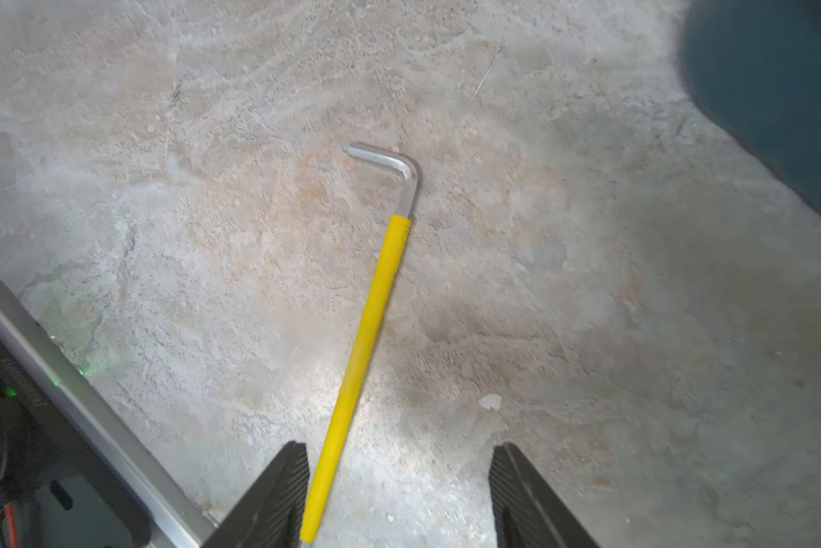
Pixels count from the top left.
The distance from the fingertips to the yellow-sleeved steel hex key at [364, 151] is 4.9 inches.
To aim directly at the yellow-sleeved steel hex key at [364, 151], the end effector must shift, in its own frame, up.
